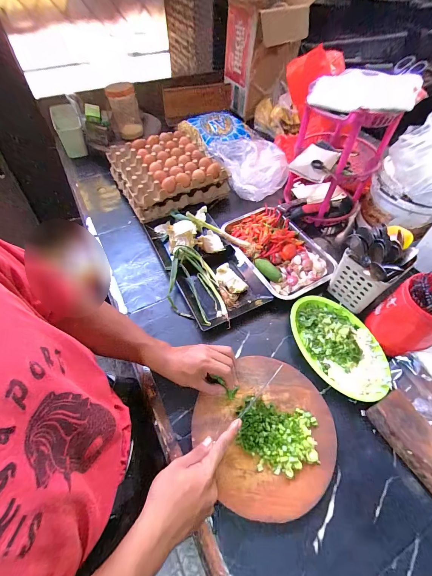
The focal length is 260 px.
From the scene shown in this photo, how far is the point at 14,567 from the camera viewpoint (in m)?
0.351

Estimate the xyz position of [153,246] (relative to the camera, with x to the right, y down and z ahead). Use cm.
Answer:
(-17.9, -11.9, 74.8)

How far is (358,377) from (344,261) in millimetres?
242

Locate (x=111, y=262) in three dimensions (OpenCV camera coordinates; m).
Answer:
(-0.288, -0.069, 0.718)

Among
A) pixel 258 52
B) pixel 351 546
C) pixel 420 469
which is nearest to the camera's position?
pixel 351 546

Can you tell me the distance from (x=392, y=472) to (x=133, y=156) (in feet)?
3.460

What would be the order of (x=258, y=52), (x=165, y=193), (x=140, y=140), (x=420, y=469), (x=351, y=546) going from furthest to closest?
(x=258, y=52)
(x=140, y=140)
(x=165, y=193)
(x=420, y=469)
(x=351, y=546)

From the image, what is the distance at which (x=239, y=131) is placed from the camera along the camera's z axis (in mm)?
1026

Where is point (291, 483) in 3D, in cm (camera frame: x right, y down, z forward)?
(12.5, 32.4, 43.3)

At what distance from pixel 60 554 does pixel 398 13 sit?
271.7 centimetres

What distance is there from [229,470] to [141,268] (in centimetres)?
49.8

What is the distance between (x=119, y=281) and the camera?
67.3 centimetres

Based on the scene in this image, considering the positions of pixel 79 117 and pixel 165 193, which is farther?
pixel 79 117

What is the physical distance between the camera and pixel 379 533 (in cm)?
41.6

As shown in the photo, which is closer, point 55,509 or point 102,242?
point 55,509

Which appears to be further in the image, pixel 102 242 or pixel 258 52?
pixel 258 52

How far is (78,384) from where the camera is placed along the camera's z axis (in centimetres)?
49.2

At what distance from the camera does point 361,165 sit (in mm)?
751

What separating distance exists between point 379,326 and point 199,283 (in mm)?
422

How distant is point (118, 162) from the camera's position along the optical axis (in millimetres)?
856

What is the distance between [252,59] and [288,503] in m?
1.417

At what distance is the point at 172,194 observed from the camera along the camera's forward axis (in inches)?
29.83

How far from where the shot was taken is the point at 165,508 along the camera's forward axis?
33.0 centimetres
